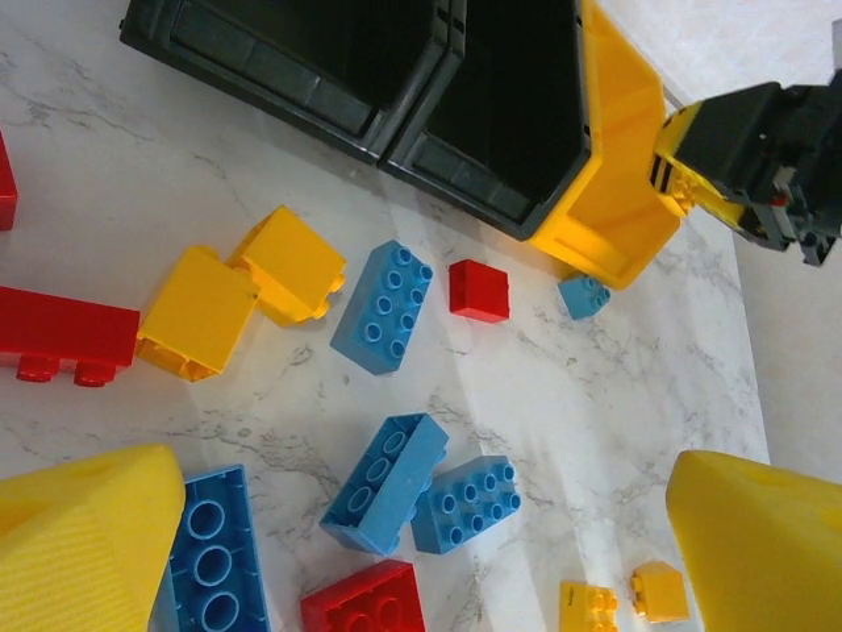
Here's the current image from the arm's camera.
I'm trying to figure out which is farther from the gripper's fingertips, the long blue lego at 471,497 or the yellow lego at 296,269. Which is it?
long blue lego
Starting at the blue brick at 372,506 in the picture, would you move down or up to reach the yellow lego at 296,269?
up
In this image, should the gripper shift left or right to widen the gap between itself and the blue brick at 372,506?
right
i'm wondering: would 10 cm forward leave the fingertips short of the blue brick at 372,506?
No.
